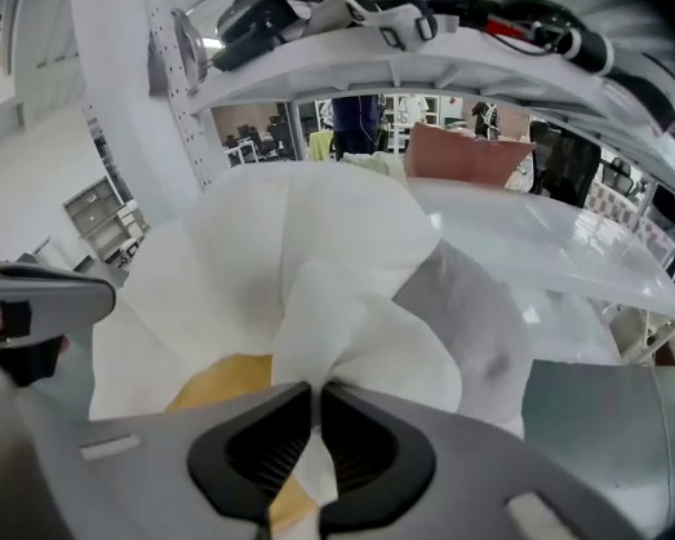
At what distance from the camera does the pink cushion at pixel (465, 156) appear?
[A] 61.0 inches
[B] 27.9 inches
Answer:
[B] 27.9 inches
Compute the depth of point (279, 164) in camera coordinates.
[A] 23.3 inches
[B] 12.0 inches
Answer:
[B] 12.0 inches
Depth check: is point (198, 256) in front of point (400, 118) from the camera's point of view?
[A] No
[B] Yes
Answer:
[B] Yes
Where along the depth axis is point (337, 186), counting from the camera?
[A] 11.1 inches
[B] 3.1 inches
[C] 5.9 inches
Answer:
[A] 11.1 inches
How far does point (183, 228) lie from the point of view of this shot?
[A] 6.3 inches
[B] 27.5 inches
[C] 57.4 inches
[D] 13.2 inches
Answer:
[D] 13.2 inches
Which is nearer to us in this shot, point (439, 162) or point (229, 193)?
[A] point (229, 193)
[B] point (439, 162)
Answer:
[A] point (229, 193)
